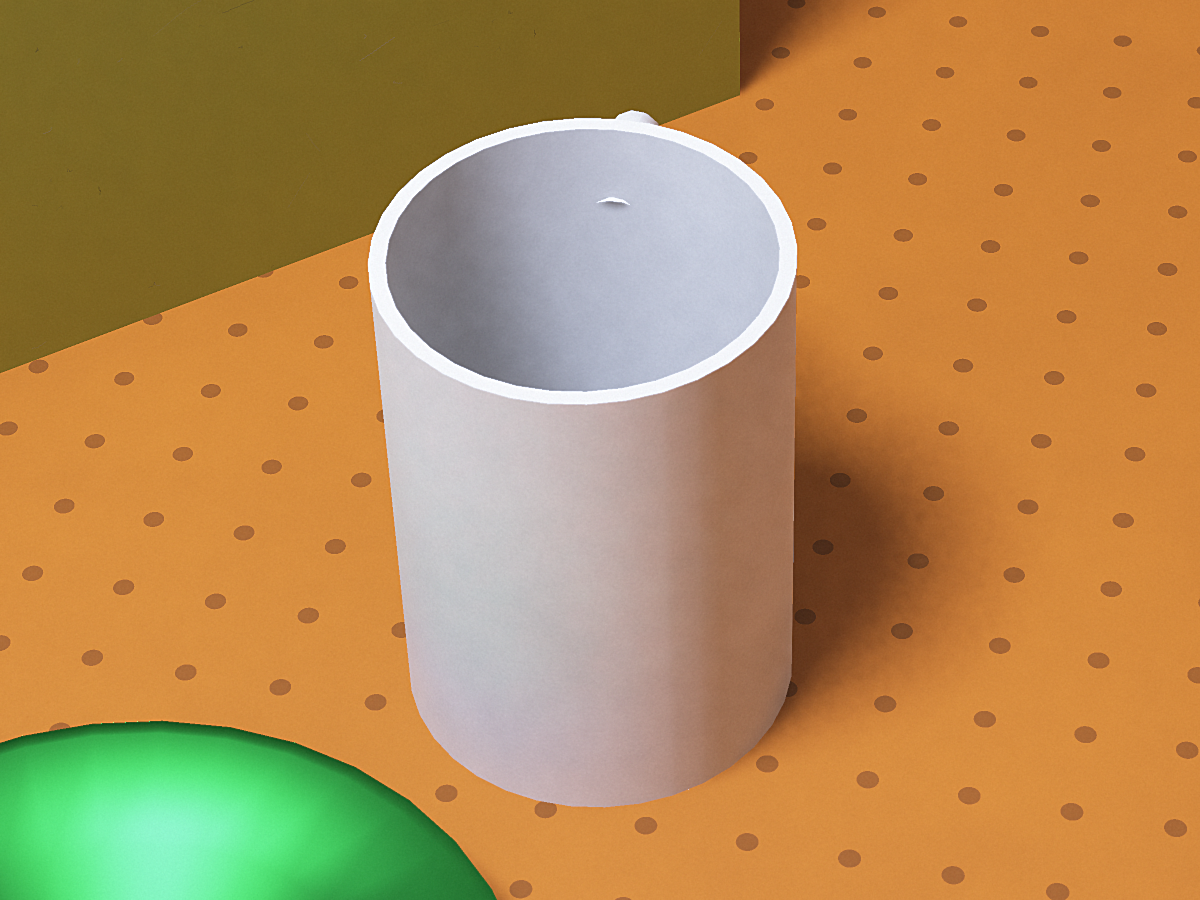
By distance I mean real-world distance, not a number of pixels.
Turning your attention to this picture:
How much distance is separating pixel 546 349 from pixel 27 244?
0.125 m

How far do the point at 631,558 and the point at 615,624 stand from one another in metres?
0.017

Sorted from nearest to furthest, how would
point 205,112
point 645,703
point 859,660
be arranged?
point 645,703
point 859,660
point 205,112

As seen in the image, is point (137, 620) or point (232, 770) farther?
point (137, 620)

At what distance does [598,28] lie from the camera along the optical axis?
77.6 centimetres

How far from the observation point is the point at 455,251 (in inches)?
25.48

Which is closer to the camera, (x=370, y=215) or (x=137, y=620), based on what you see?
(x=137, y=620)

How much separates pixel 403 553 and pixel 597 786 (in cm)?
5.7

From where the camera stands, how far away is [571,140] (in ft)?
2.104

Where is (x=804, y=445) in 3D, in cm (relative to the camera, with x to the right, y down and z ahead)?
(4.2, -0.1, 73.0)

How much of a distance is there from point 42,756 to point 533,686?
0.092 meters

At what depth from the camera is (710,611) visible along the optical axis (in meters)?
0.634

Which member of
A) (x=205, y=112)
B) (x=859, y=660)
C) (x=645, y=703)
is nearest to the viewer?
(x=645, y=703)

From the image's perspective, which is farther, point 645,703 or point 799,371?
point 799,371

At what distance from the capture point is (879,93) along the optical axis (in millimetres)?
810

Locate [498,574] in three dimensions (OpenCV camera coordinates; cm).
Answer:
(-1.8, 2.2, 62.3)

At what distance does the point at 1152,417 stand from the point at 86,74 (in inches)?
9.05

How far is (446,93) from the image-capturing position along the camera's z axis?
2.512ft

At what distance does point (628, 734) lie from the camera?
0.649 meters

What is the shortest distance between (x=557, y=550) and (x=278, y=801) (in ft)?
0.251

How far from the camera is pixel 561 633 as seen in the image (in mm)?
629

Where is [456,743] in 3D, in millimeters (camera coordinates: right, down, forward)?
(-27, 56, 668)

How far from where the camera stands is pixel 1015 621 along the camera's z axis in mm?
693
